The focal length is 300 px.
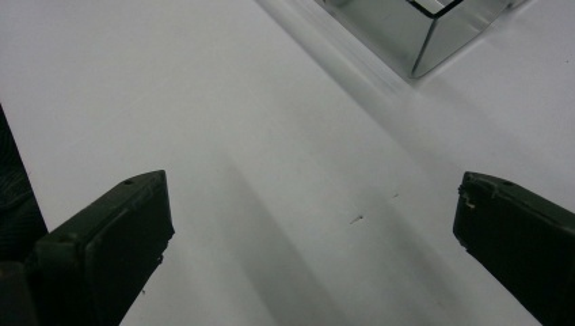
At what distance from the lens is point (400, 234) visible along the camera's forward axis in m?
0.121

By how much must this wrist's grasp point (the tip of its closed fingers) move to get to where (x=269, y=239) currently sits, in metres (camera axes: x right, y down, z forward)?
(-0.016, 0.025, 0.015)

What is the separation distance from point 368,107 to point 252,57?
68 millimetres

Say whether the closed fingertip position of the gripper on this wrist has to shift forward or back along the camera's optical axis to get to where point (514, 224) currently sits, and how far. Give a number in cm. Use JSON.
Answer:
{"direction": "back", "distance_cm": 4.4}

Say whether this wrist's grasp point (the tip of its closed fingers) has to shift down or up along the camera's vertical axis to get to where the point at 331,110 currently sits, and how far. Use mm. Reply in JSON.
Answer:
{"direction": "up", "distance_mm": 34}

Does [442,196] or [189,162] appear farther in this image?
[189,162]

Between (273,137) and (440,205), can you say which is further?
(273,137)

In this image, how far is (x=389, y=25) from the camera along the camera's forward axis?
4.89 inches

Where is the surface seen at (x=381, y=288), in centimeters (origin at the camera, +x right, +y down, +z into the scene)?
(3.8, 4.9, 11.6)

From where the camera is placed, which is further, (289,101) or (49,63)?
(49,63)

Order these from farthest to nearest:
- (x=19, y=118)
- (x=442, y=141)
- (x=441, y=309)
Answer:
(x=19, y=118) > (x=442, y=141) > (x=441, y=309)

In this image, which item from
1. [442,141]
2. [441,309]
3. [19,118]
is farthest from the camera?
[19,118]

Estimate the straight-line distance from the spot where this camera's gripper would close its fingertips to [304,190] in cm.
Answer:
2.1

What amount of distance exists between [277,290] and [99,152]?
0.381 ft

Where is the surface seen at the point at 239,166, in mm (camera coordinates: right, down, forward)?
(-22, 1, 141)

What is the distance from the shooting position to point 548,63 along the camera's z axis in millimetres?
136

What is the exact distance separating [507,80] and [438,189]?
0.063m

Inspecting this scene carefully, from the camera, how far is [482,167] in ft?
0.410

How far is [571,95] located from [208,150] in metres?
0.167

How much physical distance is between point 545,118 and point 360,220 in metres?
0.093

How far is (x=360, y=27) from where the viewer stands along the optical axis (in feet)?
0.493

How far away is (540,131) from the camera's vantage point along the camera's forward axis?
126 millimetres

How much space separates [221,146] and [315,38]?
0.252 feet

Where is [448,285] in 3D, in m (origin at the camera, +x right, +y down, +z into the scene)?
(0.062, 0.047, 0.113)

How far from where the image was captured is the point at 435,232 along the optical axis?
119mm

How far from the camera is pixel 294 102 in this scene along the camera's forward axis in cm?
14.8

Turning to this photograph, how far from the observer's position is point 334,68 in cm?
15.1
